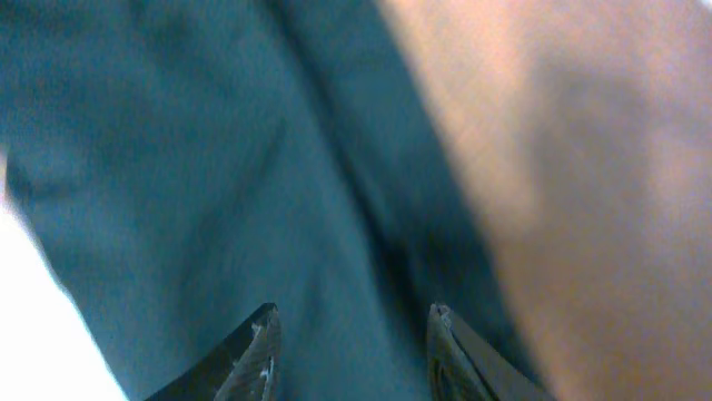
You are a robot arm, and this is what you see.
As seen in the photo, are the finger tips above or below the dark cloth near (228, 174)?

Below.

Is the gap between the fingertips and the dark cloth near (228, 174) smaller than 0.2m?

Yes.

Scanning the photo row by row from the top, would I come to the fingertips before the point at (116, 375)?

Yes.

